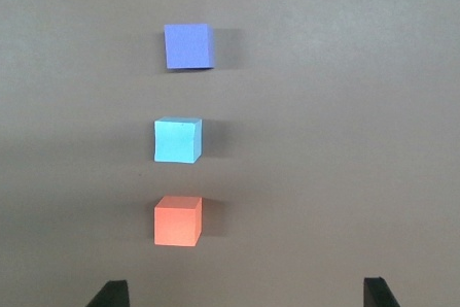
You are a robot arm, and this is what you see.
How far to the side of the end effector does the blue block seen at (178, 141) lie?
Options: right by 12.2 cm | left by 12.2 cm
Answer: left by 12.2 cm
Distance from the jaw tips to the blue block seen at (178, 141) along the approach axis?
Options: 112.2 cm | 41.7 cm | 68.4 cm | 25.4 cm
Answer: 41.7 cm
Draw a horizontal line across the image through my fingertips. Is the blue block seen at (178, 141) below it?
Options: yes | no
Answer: no
